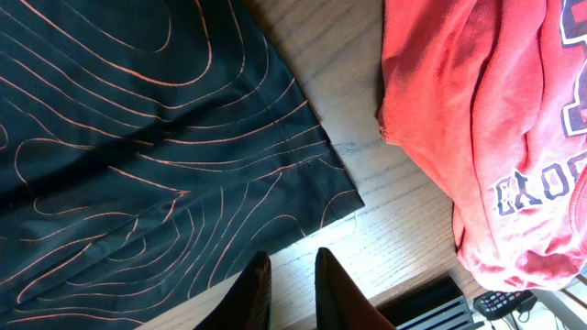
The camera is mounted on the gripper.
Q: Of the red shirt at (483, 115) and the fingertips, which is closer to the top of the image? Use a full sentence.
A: The red shirt at (483, 115) is nearer the top of the image than the fingertips.
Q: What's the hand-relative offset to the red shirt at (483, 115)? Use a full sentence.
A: From the current fingertip position, the red shirt is reached by moving 10.5 cm right, 2.8 cm up and 8.7 cm forward.
